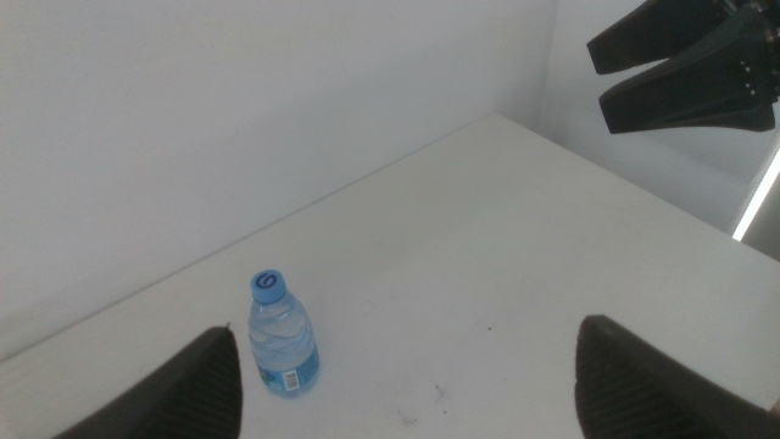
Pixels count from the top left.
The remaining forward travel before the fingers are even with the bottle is 36.0 centimeters.
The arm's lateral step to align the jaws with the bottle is 10.7 centimeters to the left.
